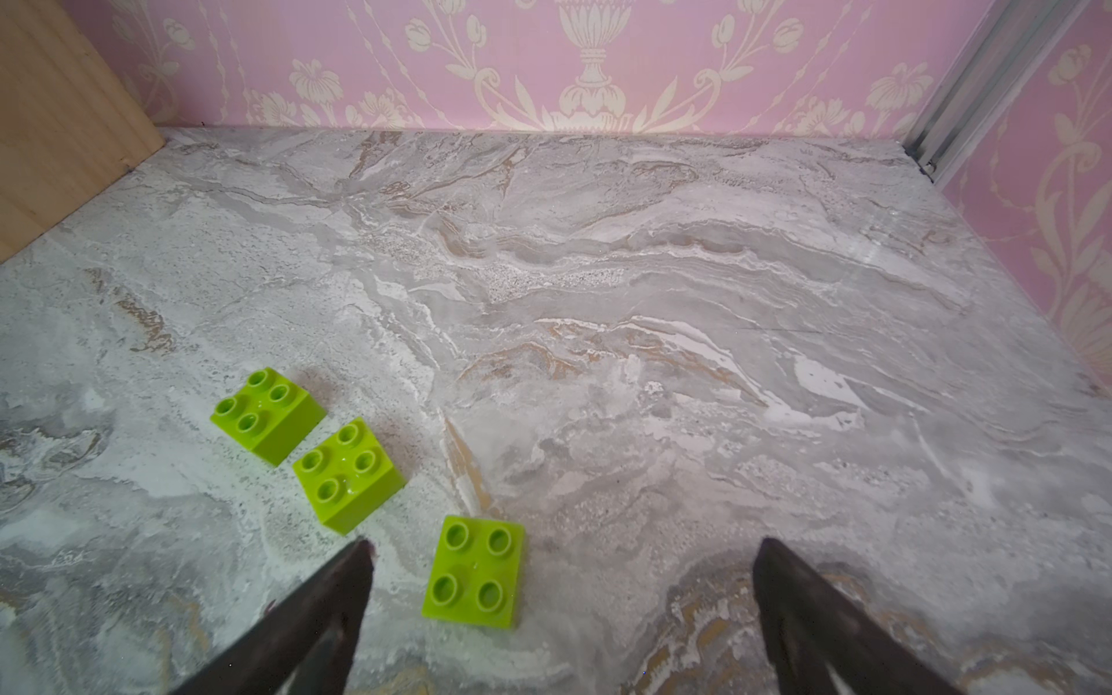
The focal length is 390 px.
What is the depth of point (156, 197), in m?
0.33
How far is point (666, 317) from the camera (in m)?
0.24
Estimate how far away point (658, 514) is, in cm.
17.1
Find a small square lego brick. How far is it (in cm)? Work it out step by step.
Location: (476, 566)
Edges: (433, 565), (518, 577)
Apparent span = sqrt((518 - 433)^2 + (577 - 565)^2) = 86 px
Physical span: about 3.2 cm
Distance = focal length * physical span / apparent span = 390 * 3.2 / 86 = 14.5 cm
